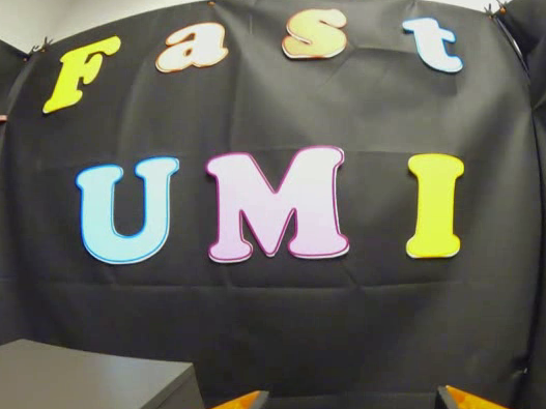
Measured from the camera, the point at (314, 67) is 919 mm away.
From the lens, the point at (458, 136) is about 842 mm away.
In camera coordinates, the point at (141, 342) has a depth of 837 mm.
